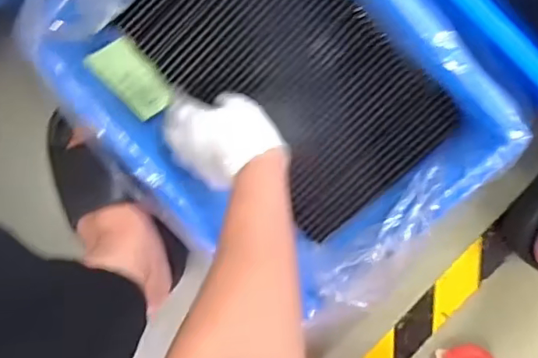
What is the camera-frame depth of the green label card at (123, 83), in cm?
58.4
